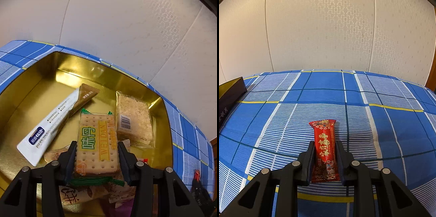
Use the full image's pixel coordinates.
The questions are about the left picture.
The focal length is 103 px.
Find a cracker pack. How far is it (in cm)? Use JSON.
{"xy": [97, 142], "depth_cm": 10.5}
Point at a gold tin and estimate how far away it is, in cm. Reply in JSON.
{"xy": [14, 107], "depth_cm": 13.3}
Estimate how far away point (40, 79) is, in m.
0.183
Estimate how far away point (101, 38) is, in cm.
26.6
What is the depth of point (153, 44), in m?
0.225
